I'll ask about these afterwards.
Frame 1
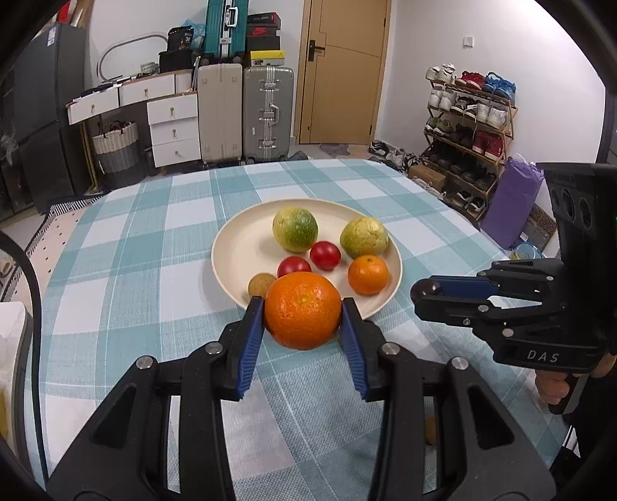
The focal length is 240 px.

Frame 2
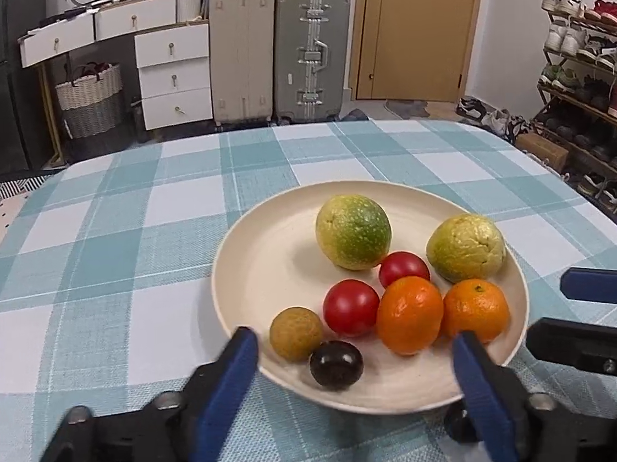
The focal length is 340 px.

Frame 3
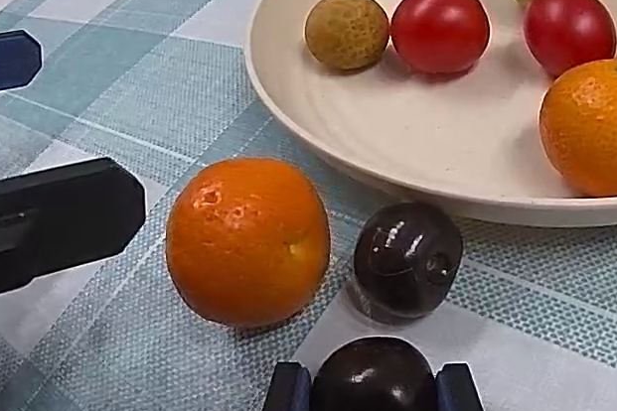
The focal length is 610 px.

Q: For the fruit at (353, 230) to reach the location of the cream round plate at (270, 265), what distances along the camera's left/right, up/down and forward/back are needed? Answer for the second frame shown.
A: 5.6cm to the left / 2.2cm down / 2.3cm forward
